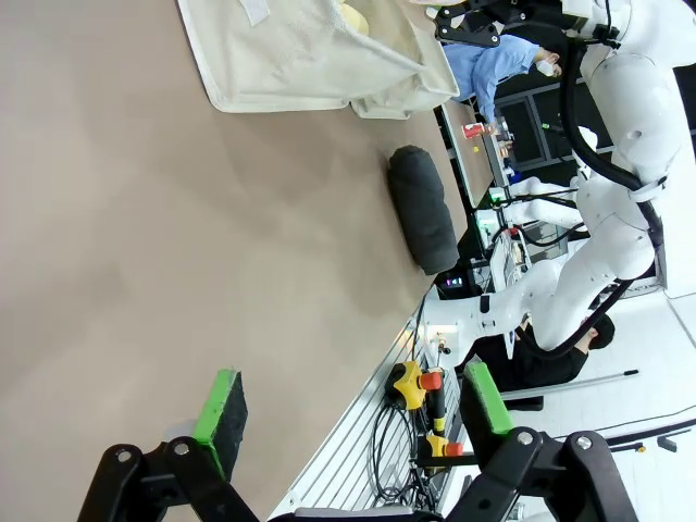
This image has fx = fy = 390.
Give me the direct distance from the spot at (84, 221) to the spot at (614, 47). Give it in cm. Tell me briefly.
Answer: They're about 47 centimeters apart.
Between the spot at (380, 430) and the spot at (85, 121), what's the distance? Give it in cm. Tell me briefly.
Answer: The distance is about 72 centimeters.
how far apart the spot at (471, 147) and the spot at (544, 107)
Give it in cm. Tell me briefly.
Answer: 254 centimeters or so.
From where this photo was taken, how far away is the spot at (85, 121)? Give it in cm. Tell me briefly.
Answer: It's 20 centimeters away.
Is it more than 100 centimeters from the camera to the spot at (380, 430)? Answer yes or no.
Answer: no
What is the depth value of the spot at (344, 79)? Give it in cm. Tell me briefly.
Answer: Maybe 37 centimeters.
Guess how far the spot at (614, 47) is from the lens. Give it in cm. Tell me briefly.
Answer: Close to 28 centimeters.
